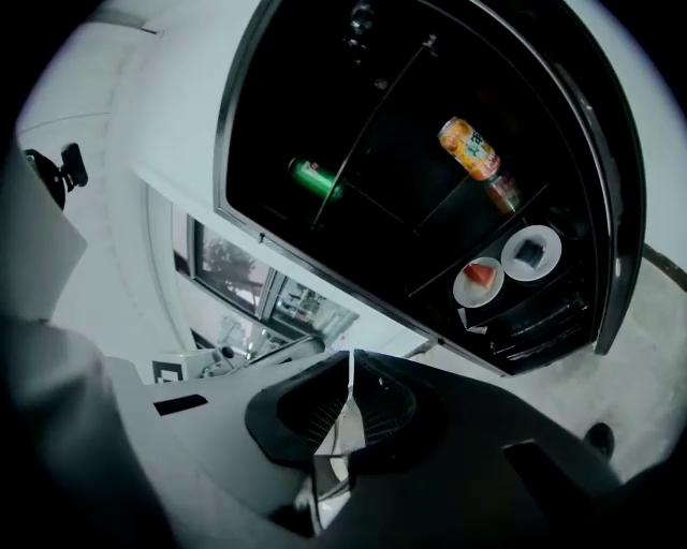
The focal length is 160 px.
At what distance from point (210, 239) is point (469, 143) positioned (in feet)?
4.85

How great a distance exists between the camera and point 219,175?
0.17 meters

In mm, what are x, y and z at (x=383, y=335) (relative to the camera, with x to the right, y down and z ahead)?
(180, 328, 830)

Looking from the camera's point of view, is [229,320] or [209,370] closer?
[209,370]

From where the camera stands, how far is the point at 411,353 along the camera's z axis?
0.90 m

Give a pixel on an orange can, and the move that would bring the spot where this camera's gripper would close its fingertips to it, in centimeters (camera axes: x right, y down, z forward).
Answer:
(468, 147), offset (19.5, -25.4, 7.8)

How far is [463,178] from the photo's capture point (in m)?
0.29

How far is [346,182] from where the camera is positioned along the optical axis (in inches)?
11.30

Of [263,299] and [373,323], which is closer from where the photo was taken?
[373,323]

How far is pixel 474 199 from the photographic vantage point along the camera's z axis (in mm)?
312

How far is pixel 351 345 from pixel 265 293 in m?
0.74

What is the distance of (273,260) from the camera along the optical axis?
659 mm

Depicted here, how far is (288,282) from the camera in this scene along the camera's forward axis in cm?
111.0

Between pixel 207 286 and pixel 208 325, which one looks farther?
pixel 208 325

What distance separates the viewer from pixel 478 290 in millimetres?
343

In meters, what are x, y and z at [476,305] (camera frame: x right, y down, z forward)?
(0.300, 0.075, 0.328)

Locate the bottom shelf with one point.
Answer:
(510, 317)

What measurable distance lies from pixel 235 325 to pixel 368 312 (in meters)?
1.49

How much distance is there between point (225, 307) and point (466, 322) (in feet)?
5.70
